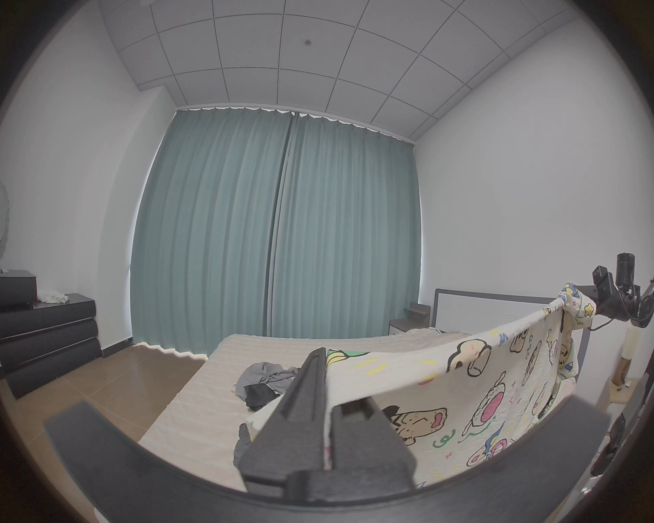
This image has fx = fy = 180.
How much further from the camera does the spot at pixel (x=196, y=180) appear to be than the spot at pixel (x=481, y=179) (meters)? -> 0.29 m
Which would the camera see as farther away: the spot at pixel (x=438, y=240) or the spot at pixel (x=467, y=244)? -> The spot at pixel (x=438, y=240)
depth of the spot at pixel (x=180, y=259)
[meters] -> 1.43 m
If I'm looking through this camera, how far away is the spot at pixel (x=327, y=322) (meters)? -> 1.71 m
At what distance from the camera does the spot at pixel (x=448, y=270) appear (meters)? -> 1.60 m
